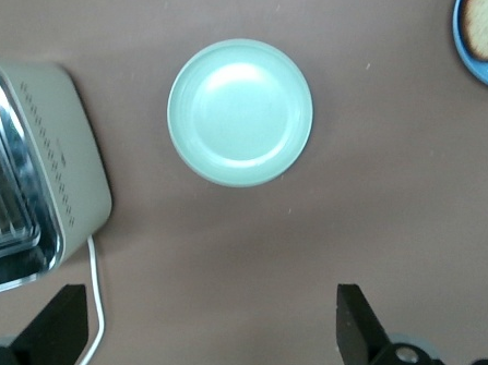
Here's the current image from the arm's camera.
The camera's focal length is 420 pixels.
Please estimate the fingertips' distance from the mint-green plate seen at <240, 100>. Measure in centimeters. The mint-green plate seen at <240, 100> is 44.2 centimeters away.
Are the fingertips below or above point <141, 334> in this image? In the image, the fingertips are above point <141, 334>.
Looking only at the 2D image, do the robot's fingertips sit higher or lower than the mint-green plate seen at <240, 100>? In the 2D image, the robot's fingertips appear lower than the mint-green plate seen at <240, 100>.
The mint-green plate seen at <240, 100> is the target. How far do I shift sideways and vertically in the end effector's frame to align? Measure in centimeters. To line the gripper up with the mint-green plate seen at <240, 100> in its own frame, it should move 1.0 centimeters right and 7.0 centimeters up.
